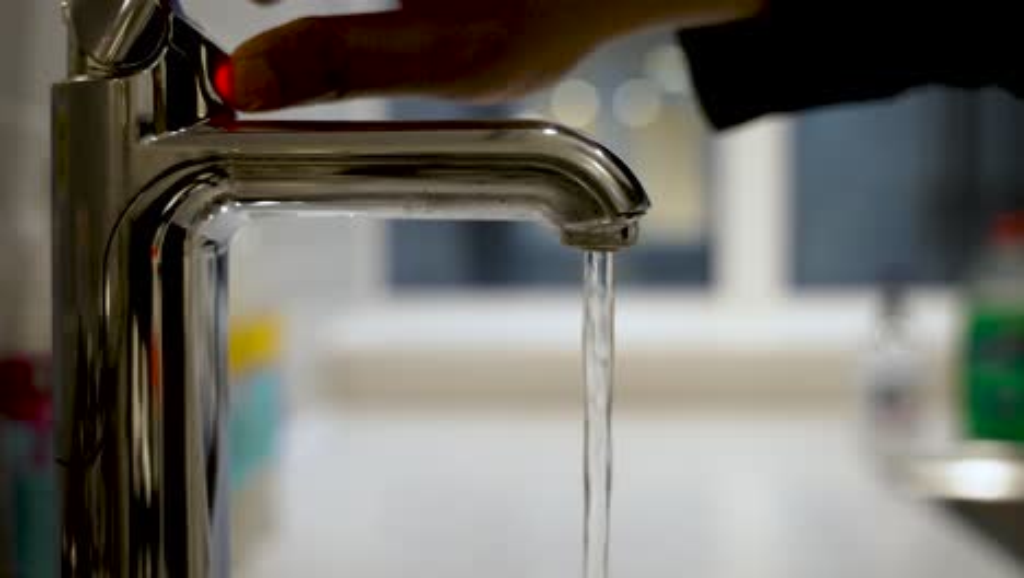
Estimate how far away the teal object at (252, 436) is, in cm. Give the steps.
Endpoints: (247, 374), (246, 483)
Actual span: about 4.0 cm
Span in the image = sqrt((247 - 246)^2 + (483 - 374)^2) = 109 px
Focal length: about 2860 px
Distance from the camera = focal length * actual span / span in the image = 2860 * 4.0 / 109 = 105.0 cm
